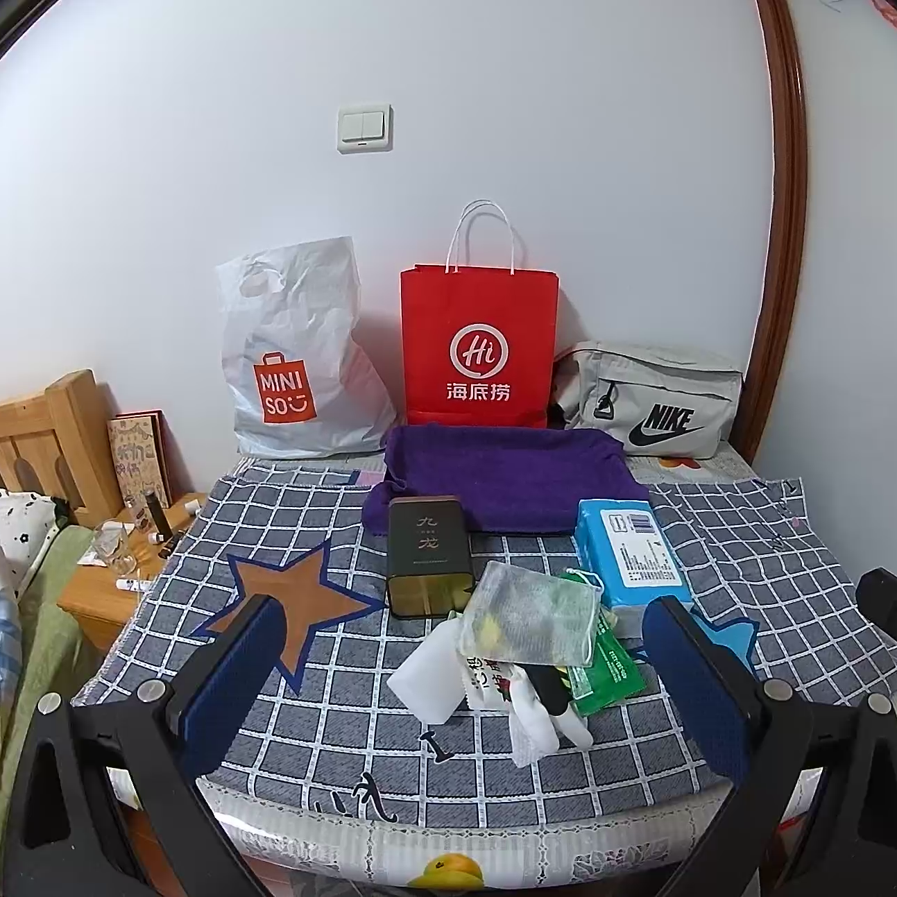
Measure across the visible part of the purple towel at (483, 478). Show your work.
Real size ≈ 34.2 cm
Endpoints: (385, 478), (633, 478)
Size in the image = 633 − 385 = 248 px
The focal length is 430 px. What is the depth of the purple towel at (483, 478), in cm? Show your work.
Depth = focal length × real size ÷ size in the image = 430 × 34.2 ÷ 248 = 59.3 cm
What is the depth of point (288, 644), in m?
0.36
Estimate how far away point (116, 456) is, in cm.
72.7
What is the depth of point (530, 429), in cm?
66.3
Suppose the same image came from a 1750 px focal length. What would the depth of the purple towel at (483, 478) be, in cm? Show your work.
Depth = focal length × real size ÷ size in the image = 1750 × 34.2 ÷ 248 = 241.3 cm
